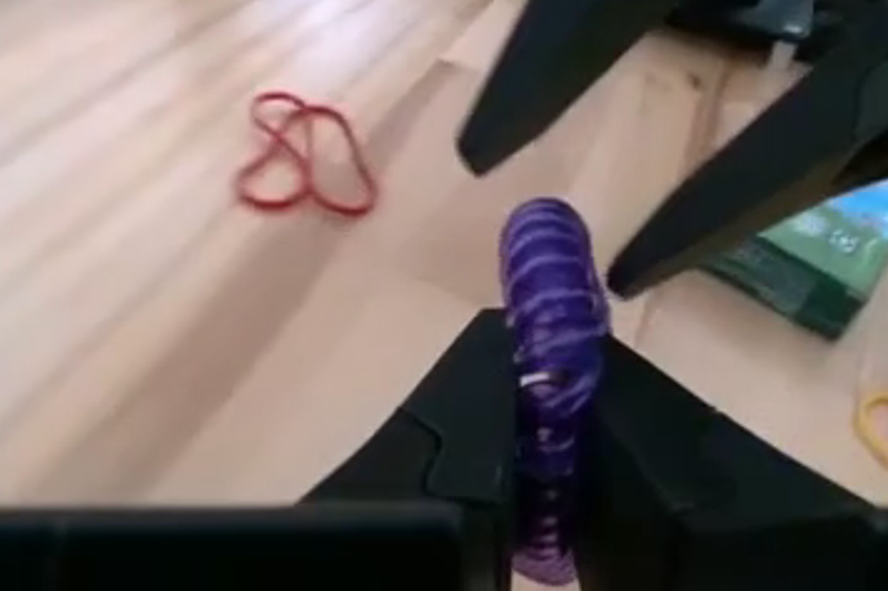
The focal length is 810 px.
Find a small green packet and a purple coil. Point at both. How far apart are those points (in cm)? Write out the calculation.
Small green packet: at (811, 265), depth ~ 29.2 cm
Purple coil: at (557, 305), depth ~ 9.5 cm
Gap across the image ~ 11.6 cm
Depth gap = 29.2 - 9.5 = 19.7 cm
Distance = sqrt(gap across the image**2 + depth gap**2) = sqrt(11.6**2 + 19.7**2) = 22.9 cm
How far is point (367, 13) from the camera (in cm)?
45.5
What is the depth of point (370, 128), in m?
0.370
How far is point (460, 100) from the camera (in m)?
0.398
